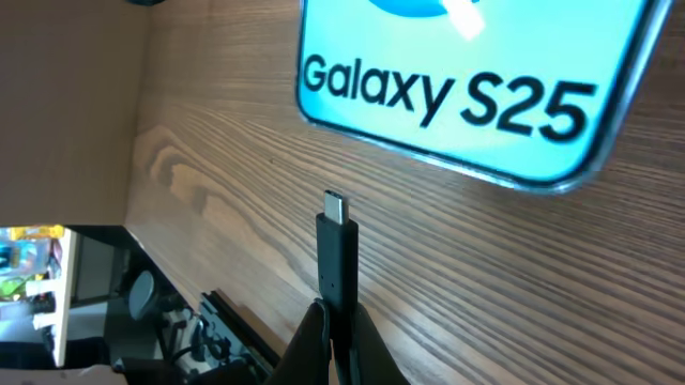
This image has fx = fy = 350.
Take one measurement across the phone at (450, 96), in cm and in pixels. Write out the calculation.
Real span ≈ 6.8 cm
Endpoints: (297, 96), (632, 96)
Span in pixels = 632 - 297 = 335 px
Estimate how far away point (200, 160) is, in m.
0.505
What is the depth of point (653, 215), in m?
0.174
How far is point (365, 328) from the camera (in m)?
0.075
